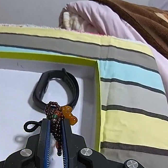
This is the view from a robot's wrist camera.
Query: The black wristband located at [55, 90] is how far from the camera? Answer in centimeters. No need to be exact.
Result: 20 cm
Query: In this picture, how far from the camera is the spot at pixel [82, 132]? Answer in centimeters. No need to be exact.
Result: 16 cm
Query: How big is the depth gap between the spot at pixel [59, 159] and the spot at pixel [92, 160]? Answer in centimeters. No need to be exact.
Result: 7 cm
Query: Find the distance between the spot at pixel [57, 153] and the camera. Answer in centimeters. No need to be exact.
Result: 12 cm
